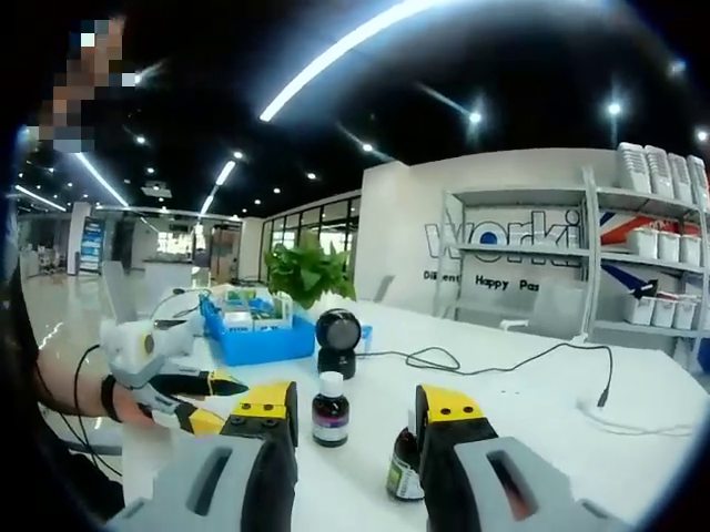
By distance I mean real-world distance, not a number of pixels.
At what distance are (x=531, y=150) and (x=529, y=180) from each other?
405 mm

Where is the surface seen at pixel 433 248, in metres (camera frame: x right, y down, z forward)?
(0.884, -0.322, 2.931)

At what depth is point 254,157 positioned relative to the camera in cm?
355.5

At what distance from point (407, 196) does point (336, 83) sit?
185.8 centimetres

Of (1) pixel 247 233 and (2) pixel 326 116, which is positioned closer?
(2) pixel 326 116

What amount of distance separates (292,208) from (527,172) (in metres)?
5.94

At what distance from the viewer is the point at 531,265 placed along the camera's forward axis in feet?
6.62

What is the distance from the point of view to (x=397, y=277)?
127.90 inches

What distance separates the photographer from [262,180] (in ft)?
15.04

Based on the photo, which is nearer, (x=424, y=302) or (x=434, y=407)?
(x=434, y=407)

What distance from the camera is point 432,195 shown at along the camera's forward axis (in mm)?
2944

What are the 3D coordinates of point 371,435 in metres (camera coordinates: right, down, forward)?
(0.009, 0.221, 0.267)

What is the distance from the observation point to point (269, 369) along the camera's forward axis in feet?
1.42

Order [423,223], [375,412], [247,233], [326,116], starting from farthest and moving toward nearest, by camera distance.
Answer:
1. [247,233]
2. [423,223]
3. [326,116]
4. [375,412]

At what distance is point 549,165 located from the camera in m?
1.79

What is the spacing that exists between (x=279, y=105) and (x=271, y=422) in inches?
106.00

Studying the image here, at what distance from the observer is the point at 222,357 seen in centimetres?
43.6

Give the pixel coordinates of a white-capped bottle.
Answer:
[330, 410]

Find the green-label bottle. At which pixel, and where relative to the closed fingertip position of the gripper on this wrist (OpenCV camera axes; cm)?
(404, 466), offset (2.3, 11.0, 2.2)
